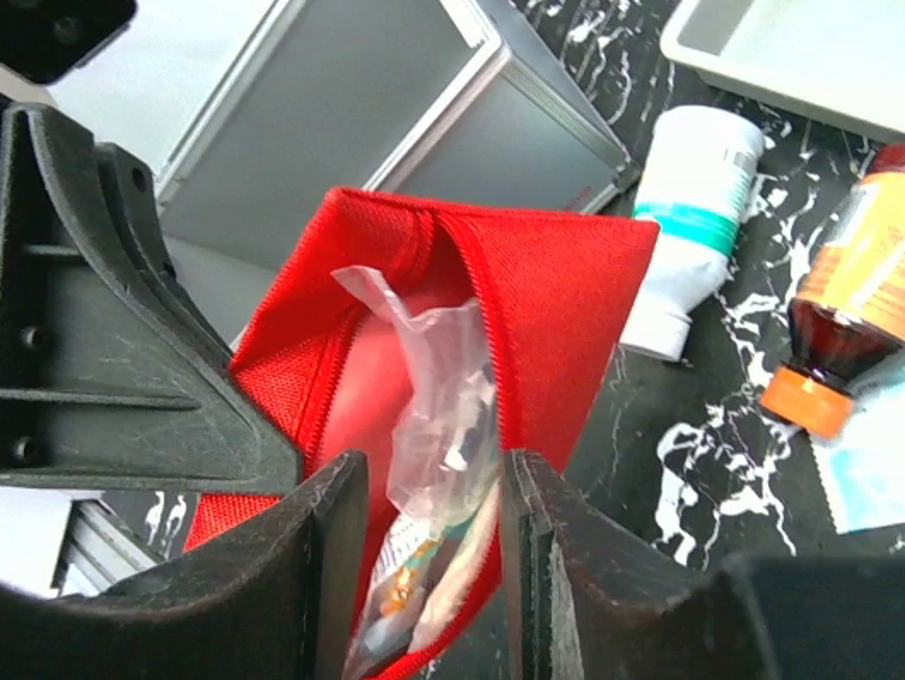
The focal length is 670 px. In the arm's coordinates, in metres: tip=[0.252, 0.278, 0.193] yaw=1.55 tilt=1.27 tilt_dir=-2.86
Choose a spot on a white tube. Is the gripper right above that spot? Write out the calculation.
White tube: at (690, 209)
Spot straight below the gripper: (730, 510)
Offset right in the image ≈ 0.014 m (as if seen from straight overhead; perspective puts the point's pixel left of the landing spot)
Offset up in the image ≈ 0.114 m
Image right, in the arm's axes = (cos(yaw), sin(yaw)) = (cos(1.55), sin(1.55)) = (0.021, 1.000)
Image up, in the arm's axes = (-sin(yaw), cos(yaw)) = (-1.000, 0.021)
Move = offset right × image right + offset up × image up = 0.014 × (0.021, 1.000) + 0.114 × (-1.000, 0.021) = (-0.114, 0.016) m
New position = tip + move = (0.252, 0.278) + (-0.114, 0.016) = (0.138, 0.294) m
Length of the move = √((-0.114)² + 0.016²) = 0.115 m
Lined up (within 0.02 m)? 0.115 ≥ 0.02, so no
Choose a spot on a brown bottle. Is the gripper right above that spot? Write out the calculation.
Brown bottle: at (887, 260)
Spot straight below the gripper: (730, 510)
Offset right in the image ≈ 0.077 m
Offset up in the image ≈ 0.073 m
Image right, in the arm's axes = (cos(yaw), sin(yaw)) = (cos(1.55), sin(1.55)) = (0.021, 1.000)
Image up, in the arm's axes = (-sin(yaw), cos(yaw)) = (-1.000, 0.021)
Move = offset right × image right + offset up × image up = 0.077 × (0.021, 1.000) + 0.073 × (-1.000, 0.021) = (-0.071, 0.079) m
New position = tip + move = (0.252, 0.278) + (-0.071, 0.079) = (0.181, 0.357) m
Length of the move = √((-0.071)² + 0.079²) = 0.106 m
Lined up (within 0.02 m)? 0.106 ≥ 0.02, so no
